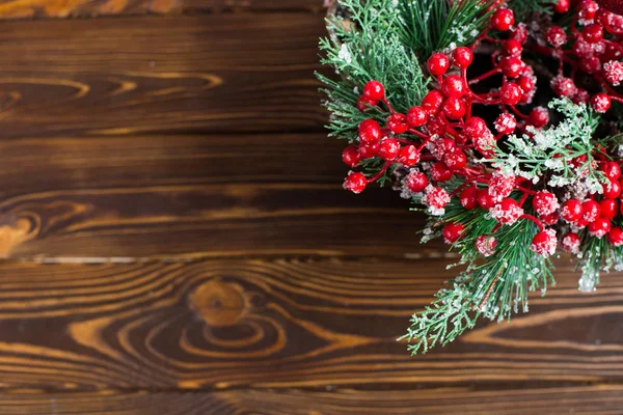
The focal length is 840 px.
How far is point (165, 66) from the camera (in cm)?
68.0
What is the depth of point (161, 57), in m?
0.68
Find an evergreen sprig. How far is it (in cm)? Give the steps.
Location: (482, 282)
Opposite edges: (413, 353), (536, 226)
Span in the image = sqrt((536 - 413)**2 + (353 - 226)**2) = 177 px
Actual span ~ 11.0 cm
Depth = focal length * actual span / span in the image = 840 * 11.0 / 177 = 52.2 cm
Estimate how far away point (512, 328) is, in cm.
66.5
